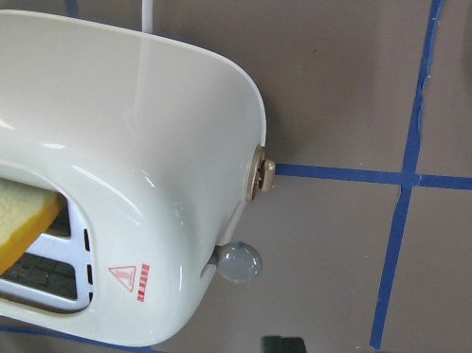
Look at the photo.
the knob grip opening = 2.3 cm.
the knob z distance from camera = 22.0 cm.
